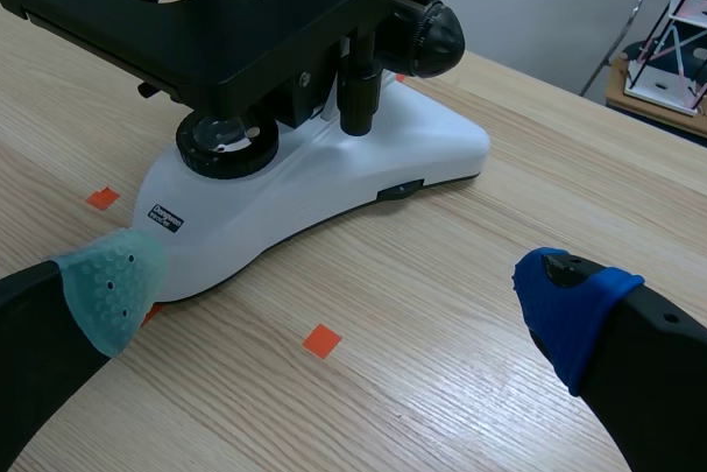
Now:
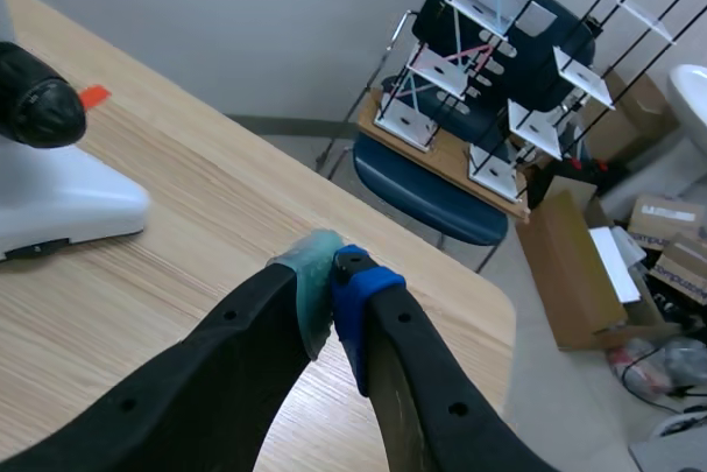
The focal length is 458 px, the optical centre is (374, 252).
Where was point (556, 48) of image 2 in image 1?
out of view
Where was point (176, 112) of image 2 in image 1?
[476, 73]
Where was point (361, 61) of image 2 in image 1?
[590, 39]
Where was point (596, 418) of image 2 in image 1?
out of view
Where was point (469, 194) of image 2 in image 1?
out of view
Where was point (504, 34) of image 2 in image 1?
out of view
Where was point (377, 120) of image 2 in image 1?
[629, 89]
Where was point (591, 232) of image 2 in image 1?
out of view
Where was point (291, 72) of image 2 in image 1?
[515, 66]
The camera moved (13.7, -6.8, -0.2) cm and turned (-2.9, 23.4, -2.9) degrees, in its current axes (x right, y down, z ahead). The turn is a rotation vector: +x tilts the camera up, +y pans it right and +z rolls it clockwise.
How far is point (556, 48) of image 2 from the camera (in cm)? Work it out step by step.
In image 1: out of view, so can't triangulate
Depth ≈ 105.8 cm
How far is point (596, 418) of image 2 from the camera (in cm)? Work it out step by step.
In image 1: out of view, so can't triangulate
Depth ≈ 156.0 cm
